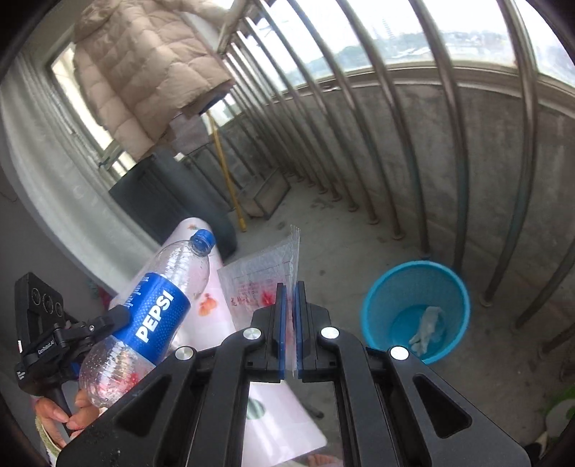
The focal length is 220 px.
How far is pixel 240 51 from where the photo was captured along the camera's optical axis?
760mm

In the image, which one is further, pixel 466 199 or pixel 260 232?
pixel 260 232

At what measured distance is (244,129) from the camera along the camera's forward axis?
5.089 ft

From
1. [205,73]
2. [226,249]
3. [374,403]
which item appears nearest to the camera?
[374,403]

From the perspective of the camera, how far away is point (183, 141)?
123.8 centimetres

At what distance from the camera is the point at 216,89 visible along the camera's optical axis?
696 millimetres

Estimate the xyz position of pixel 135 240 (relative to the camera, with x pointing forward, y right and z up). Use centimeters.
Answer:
(94.2, -81.3, -3.3)

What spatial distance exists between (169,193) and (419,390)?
1228mm

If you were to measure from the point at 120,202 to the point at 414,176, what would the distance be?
4.186 ft

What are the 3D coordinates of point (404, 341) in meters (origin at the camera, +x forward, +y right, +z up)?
(0.484, 0.298, -0.284)

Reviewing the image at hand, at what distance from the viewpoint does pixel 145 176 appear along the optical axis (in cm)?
93.0

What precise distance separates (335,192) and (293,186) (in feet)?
1.423

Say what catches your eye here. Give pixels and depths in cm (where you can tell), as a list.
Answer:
- blue bin [370, 316]: 44.8 cm
- clear wrapper [259, 280]

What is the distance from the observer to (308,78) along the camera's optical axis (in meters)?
0.594

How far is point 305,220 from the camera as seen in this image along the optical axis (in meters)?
1.180

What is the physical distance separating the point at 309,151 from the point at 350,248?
22.00 inches

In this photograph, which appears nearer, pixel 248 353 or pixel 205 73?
pixel 248 353

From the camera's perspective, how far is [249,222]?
1450 mm
